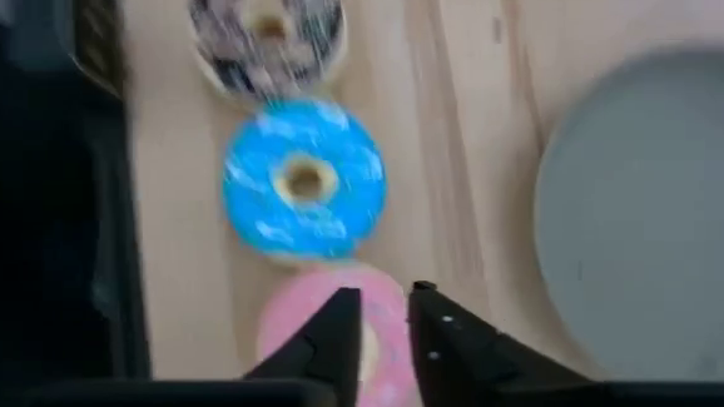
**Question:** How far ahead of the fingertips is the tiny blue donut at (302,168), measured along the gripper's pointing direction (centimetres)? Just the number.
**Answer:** 10.6

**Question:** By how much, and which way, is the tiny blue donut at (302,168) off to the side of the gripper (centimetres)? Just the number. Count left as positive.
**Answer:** 3.2

